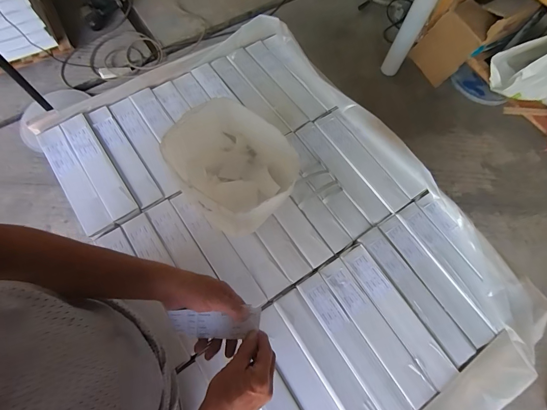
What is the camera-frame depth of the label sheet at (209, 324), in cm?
44.1
